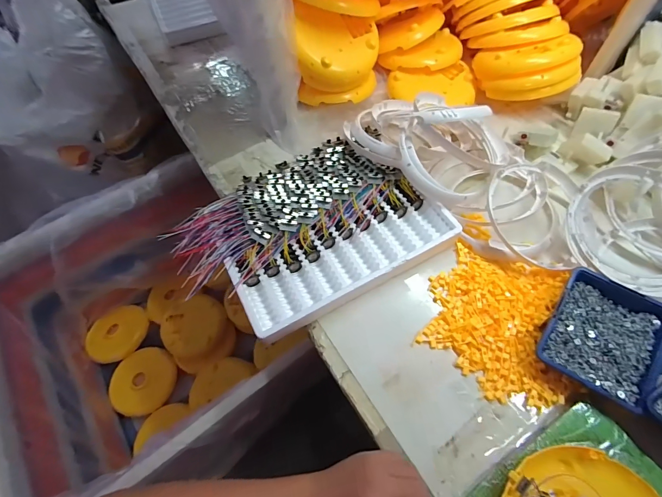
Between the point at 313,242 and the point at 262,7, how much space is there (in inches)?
14.50

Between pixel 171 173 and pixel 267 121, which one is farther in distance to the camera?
pixel 171 173

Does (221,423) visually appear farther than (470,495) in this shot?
Yes

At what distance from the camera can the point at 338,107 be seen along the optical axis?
0.69 meters

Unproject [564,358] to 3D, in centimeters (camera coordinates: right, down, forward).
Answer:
(29.0, 13.6, 41.6)

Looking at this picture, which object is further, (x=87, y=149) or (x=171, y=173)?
(x=87, y=149)

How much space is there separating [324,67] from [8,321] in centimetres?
89.0

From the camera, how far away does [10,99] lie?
2.989 ft

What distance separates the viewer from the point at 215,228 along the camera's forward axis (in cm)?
53.7

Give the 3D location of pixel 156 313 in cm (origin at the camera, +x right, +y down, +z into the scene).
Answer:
(-58.0, 21.6, 111.7)

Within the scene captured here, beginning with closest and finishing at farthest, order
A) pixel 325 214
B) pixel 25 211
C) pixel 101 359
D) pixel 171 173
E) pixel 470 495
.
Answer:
pixel 470 495 < pixel 325 214 < pixel 171 173 < pixel 101 359 < pixel 25 211

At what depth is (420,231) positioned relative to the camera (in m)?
0.55

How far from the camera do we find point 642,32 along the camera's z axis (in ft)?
1.92

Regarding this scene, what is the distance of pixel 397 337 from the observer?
0.47 m

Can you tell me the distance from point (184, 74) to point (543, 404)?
0.97 m

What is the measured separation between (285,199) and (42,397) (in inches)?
28.33

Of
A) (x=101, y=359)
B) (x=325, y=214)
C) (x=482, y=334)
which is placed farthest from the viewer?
(x=101, y=359)

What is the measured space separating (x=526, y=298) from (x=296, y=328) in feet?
1.07

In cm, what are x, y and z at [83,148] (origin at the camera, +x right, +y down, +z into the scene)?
(-77.5, -31.4, 104.9)

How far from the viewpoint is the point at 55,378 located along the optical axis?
809mm

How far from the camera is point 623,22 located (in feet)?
1.92

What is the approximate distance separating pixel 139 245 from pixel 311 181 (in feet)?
1.95

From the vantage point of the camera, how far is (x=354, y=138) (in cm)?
60.5
